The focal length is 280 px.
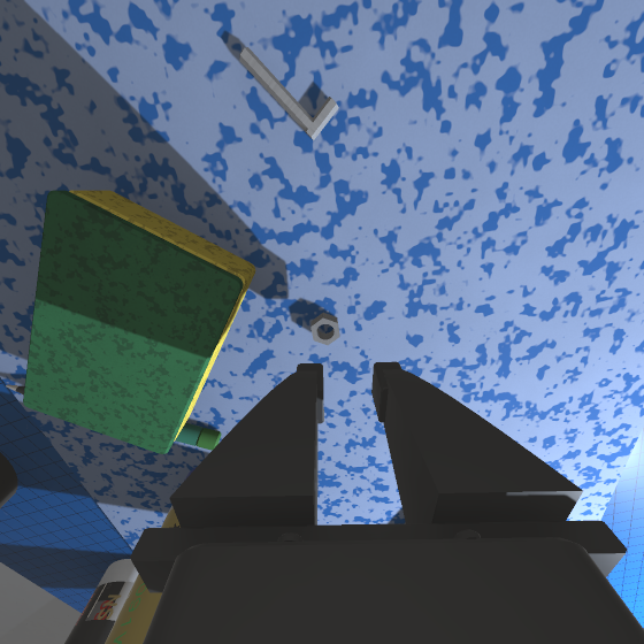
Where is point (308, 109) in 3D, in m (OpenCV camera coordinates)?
(-0.005, -0.077, 0.102)

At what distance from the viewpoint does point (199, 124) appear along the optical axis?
0.104 metres

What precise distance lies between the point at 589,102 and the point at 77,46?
0.179 metres

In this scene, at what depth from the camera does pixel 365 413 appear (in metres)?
0.163

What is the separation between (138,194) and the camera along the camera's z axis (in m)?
0.115

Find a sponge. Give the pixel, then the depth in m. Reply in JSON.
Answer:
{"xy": [127, 317], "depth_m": 0.107}

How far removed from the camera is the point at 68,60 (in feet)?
0.318

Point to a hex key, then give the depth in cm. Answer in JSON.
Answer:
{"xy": [286, 98], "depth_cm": 9.7}

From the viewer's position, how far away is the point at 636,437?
16.9 cm

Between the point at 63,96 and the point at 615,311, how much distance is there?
24.8 cm

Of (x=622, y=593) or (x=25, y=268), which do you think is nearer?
(x=25, y=268)

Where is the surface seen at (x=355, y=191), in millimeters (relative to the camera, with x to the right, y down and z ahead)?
(14, -53, 113)

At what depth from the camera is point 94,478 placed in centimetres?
19.0

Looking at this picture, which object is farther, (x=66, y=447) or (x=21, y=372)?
(x=66, y=447)

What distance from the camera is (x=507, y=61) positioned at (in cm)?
9.6

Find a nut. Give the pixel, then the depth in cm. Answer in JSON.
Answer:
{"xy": [321, 335], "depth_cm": 13.8}

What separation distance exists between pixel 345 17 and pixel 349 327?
113 mm

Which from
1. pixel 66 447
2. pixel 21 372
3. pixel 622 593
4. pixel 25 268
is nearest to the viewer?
pixel 25 268

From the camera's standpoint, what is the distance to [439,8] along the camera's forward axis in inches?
3.56

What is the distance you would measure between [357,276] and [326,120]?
0.060 metres
